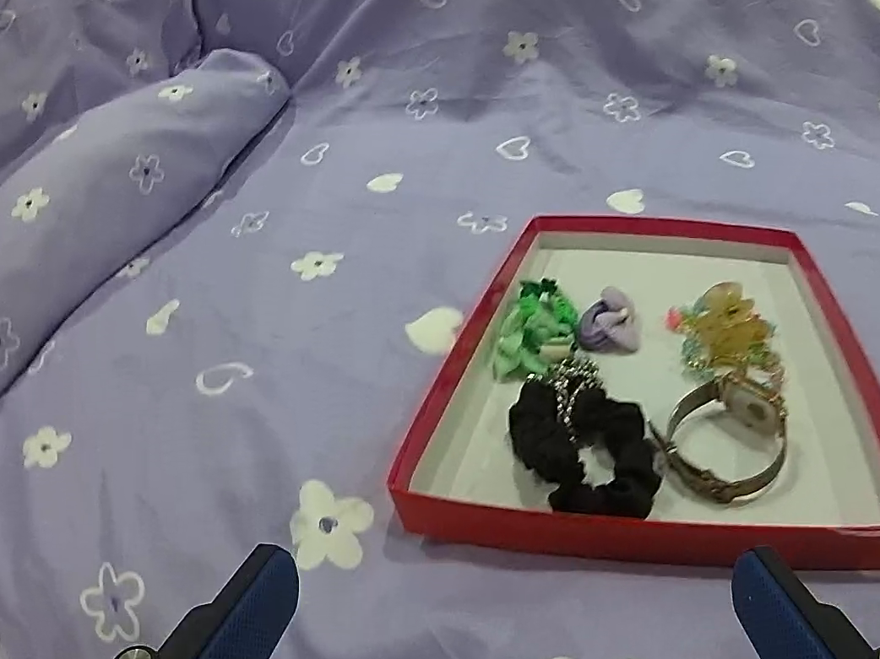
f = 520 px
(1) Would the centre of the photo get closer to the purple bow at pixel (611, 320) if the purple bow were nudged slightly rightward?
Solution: no
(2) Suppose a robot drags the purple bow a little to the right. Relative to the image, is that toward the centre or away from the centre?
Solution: away from the centre
